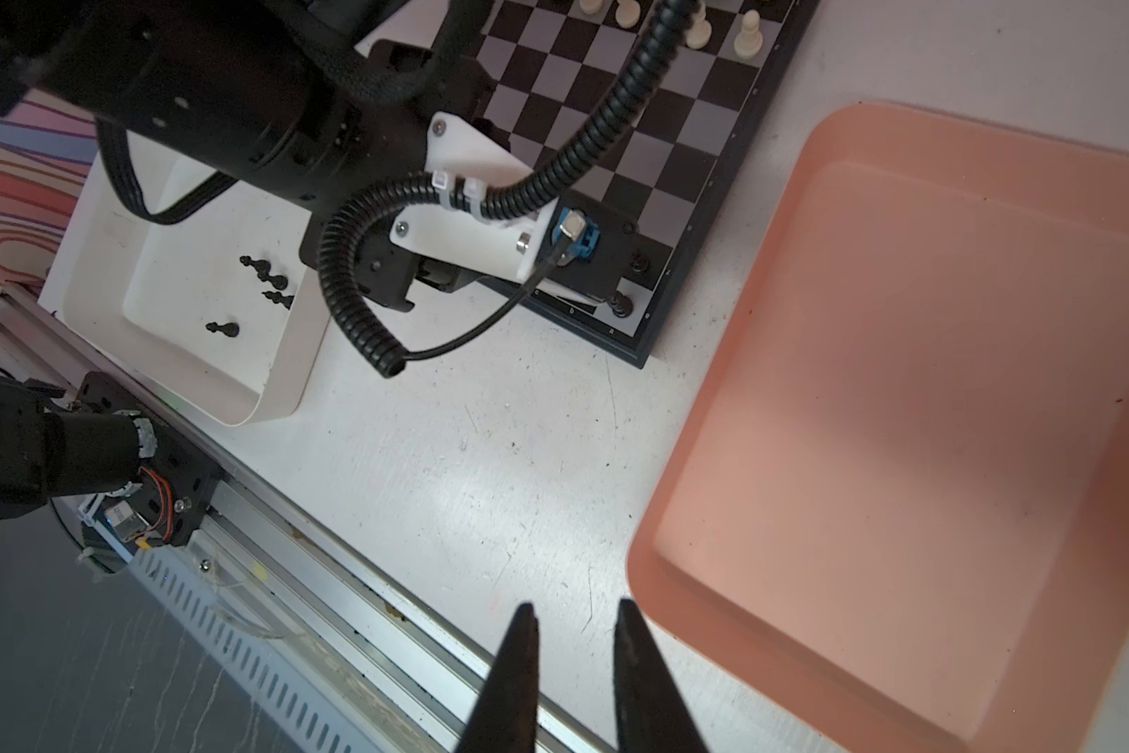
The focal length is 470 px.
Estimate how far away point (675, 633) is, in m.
0.234
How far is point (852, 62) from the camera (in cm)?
28.0
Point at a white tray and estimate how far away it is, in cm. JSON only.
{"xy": [288, 384], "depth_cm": 36.2}
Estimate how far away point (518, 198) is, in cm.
14.9
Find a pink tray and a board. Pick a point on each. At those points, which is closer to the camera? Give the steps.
Pink tray: at (941, 391), depth ≈ 24.4 cm
Board: at (679, 131), depth ≈ 28.7 cm
Compare the depths: 24.4 < 28.7
Answer: pink tray
